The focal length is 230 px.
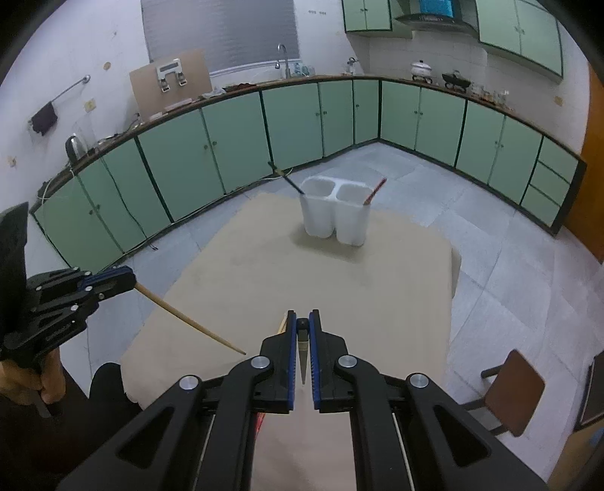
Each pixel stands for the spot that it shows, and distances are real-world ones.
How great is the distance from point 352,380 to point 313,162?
211.2 cm

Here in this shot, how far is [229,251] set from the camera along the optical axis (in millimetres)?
537

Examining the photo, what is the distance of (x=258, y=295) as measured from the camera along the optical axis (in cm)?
44.5

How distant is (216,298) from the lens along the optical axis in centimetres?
44.7

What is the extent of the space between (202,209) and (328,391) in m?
1.72

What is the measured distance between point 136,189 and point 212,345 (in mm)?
1308

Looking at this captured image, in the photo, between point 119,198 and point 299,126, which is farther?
point 299,126

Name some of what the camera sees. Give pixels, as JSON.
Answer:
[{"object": "black chopstick", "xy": [302, 355]}, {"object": "brown stool", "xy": [513, 389]}]

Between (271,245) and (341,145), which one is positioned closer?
(271,245)

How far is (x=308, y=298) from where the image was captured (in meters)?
0.43

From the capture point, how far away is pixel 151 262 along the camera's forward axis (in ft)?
4.24

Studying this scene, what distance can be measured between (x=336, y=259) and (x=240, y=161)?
1.36 m

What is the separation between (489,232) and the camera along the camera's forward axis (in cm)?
119.7

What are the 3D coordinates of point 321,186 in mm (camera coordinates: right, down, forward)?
(42, -154, 489)

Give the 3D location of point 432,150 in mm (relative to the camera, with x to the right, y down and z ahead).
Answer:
(1268, -1045, 1831)

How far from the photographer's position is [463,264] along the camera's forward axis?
1.05 meters

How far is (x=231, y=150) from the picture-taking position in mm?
1443

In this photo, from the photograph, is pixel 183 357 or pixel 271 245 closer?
pixel 183 357
